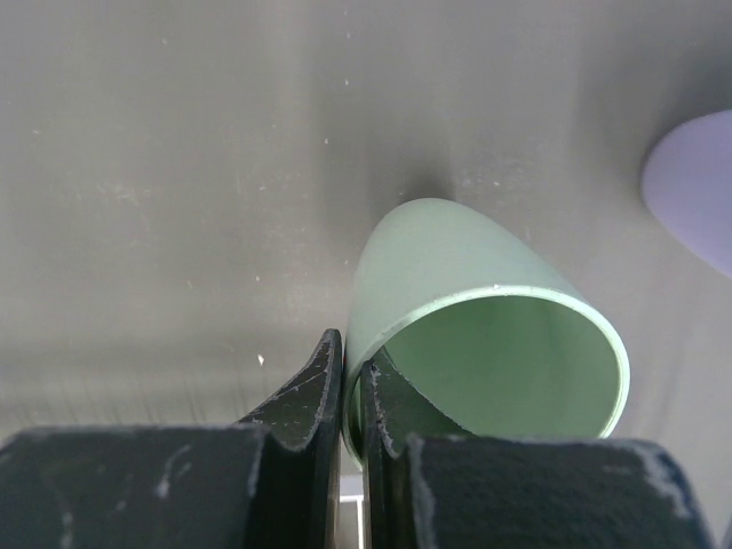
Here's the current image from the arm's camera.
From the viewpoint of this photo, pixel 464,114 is 206 millimeters away.
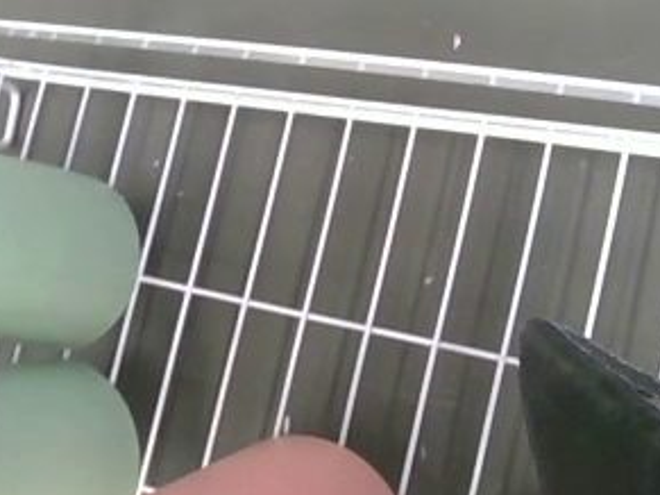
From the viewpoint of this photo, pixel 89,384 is 367 millimeters away.
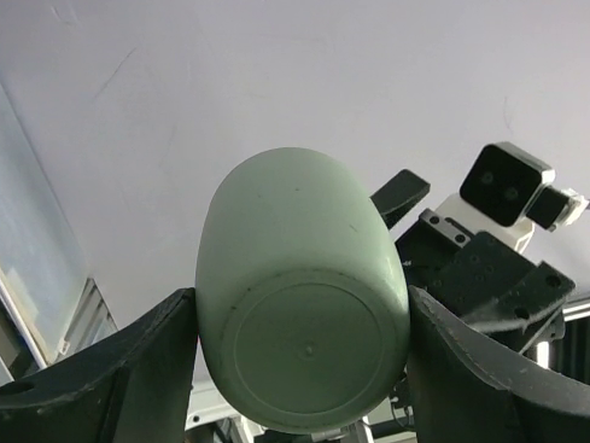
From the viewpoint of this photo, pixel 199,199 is 767 millimeters away.
